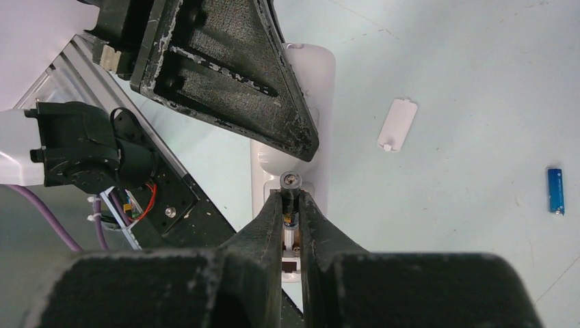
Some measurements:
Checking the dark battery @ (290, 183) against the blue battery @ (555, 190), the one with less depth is the dark battery.
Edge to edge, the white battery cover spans 1.1 in.
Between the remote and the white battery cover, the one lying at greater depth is the white battery cover.
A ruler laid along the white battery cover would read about 2.6 in.
